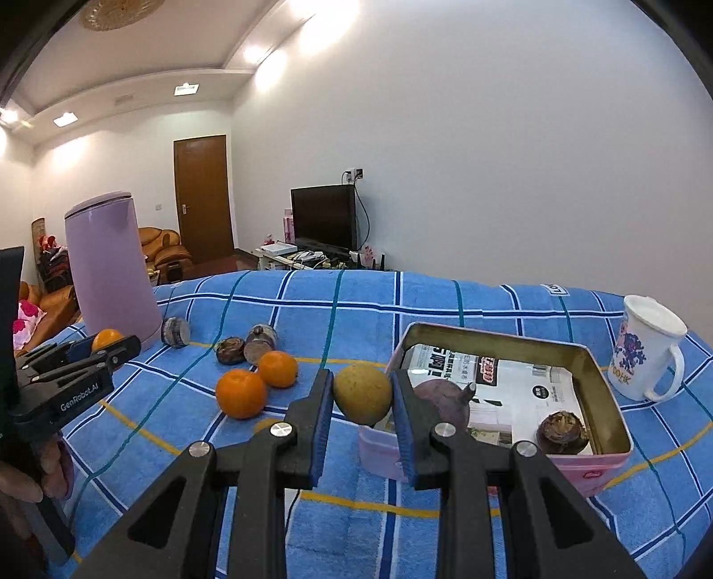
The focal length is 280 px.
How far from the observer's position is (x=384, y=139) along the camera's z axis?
57.84 inches

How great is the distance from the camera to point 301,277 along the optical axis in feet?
1.24

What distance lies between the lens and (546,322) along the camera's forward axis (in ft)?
0.95

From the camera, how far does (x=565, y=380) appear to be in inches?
9.00

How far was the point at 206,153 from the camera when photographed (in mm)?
3401

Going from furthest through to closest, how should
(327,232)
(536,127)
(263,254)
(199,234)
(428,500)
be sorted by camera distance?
(199,234), (263,254), (327,232), (536,127), (428,500)

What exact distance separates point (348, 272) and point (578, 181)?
43.67 inches

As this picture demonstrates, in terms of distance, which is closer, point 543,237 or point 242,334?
point 242,334

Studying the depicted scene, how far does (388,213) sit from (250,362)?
5.039ft

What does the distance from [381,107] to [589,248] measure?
1429 millimetres

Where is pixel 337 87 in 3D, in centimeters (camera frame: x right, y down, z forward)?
(-16.7, -167.7, 158.6)

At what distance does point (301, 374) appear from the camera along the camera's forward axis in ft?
0.90

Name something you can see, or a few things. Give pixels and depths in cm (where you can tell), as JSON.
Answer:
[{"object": "brown fruit", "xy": [562, 431], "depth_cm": 14.8}, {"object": "white mug", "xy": [646, 352]}, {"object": "pink tin box", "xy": [597, 467]}, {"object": "yellow-green fruit", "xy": [362, 393], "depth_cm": 10.7}, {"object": "purple fruit", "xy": [441, 398]}]

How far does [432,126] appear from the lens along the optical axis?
120.5 centimetres

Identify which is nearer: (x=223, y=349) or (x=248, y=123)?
(x=223, y=349)

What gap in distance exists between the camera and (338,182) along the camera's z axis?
1.92 m

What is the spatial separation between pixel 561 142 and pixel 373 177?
1.18 metres

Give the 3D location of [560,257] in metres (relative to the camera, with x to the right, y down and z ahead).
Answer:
(0.879, -0.217, 0.948)
